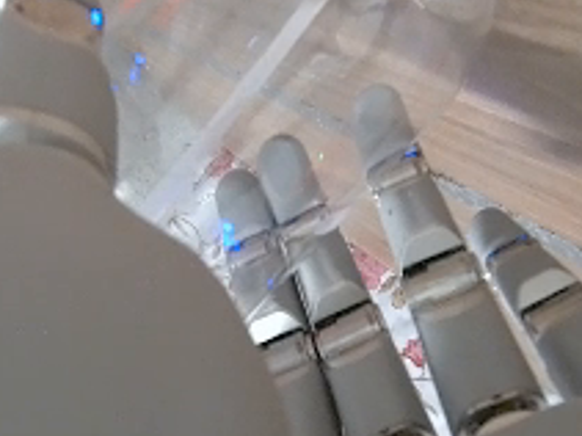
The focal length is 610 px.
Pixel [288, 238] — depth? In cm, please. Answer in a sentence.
It's roughly 14.5 centimeters from the lens.
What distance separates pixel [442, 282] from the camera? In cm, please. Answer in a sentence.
Pixel [442, 282] sits about 13.2 centimeters away.
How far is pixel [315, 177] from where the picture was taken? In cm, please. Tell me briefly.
Maybe 15.1 centimeters.
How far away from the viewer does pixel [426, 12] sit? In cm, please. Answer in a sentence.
It's roughly 15.0 centimeters from the lens.
